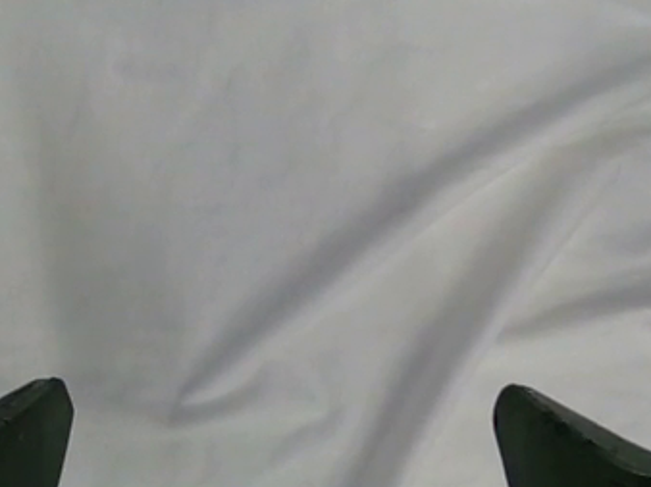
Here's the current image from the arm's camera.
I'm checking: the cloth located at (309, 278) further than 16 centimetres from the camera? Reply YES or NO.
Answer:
YES.
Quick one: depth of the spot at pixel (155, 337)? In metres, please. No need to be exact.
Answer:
0.30 metres.
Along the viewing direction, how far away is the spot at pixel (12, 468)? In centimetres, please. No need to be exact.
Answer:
11 centimetres.
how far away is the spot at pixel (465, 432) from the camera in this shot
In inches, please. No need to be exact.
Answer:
14 inches.
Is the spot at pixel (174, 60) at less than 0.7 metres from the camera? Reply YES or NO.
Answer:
YES.
